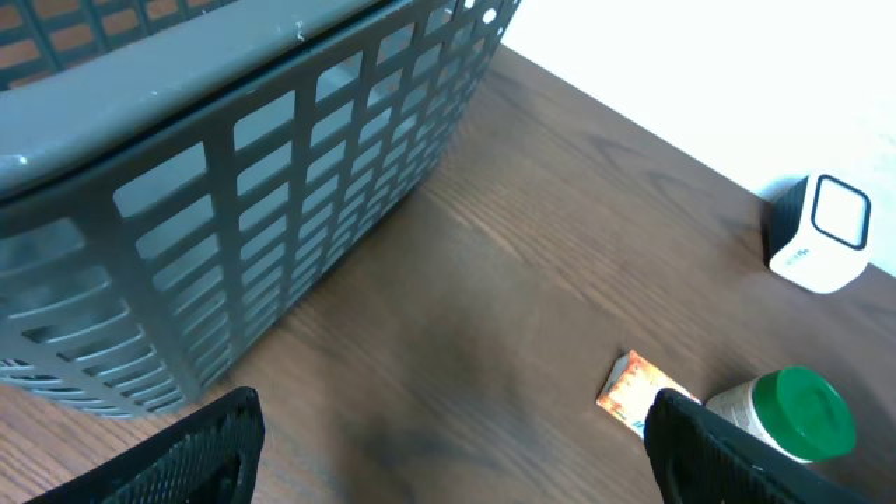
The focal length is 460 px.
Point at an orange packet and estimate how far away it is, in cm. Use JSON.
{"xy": [636, 380], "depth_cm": 36.6}
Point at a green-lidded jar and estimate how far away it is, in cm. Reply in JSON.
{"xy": [786, 406], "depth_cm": 32.8}
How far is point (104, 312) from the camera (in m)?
0.144
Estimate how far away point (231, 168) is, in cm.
14.1
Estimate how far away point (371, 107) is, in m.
0.202
